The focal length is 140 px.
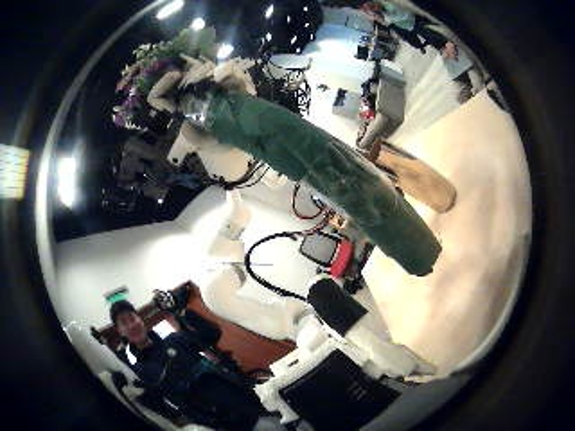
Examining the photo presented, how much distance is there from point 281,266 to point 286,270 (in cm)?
10.2

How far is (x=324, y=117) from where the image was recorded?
352.7 centimetres

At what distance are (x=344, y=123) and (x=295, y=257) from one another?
3.993 meters

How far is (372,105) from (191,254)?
4401 mm

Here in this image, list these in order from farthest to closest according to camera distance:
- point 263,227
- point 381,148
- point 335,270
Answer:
point 263,227 → point 335,270 → point 381,148

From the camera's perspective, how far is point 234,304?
324 mm

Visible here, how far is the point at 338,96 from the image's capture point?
9.423 ft

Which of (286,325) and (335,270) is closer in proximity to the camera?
(286,325)

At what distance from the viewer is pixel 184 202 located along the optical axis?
8.818ft

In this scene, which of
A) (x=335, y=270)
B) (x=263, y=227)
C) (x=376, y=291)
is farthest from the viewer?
(x=263, y=227)

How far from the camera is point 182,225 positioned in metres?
2.340

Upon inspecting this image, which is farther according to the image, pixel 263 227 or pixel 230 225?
pixel 263 227

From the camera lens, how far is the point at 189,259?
1834 millimetres

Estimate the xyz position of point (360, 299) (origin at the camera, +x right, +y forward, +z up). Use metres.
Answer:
(0.987, 1.420, -1.121)

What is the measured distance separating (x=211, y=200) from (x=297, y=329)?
316.4cm

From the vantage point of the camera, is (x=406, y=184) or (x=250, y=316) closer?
(x=406, y=184)

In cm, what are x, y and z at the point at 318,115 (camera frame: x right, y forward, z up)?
(107.6, 355.4, 295.7)

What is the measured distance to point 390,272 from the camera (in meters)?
0.404

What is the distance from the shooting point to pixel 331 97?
129.55 inches

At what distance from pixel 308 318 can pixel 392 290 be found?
31.0 centimetres

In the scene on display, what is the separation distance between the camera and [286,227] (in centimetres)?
257.0

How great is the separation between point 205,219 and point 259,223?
1122 mm

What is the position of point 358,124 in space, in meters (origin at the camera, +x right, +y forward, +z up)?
(2.243, 3.316, 2.630)
